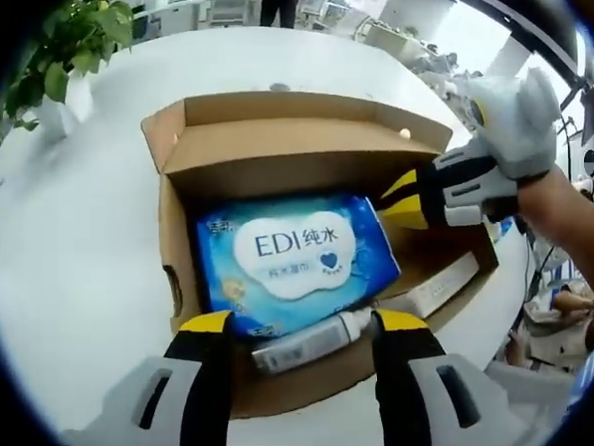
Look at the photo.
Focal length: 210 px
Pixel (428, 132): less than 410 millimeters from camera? yes
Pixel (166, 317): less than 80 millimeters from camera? no
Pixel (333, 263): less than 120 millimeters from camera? no
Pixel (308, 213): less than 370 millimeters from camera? yes
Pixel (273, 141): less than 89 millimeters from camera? no
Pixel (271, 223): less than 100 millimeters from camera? no
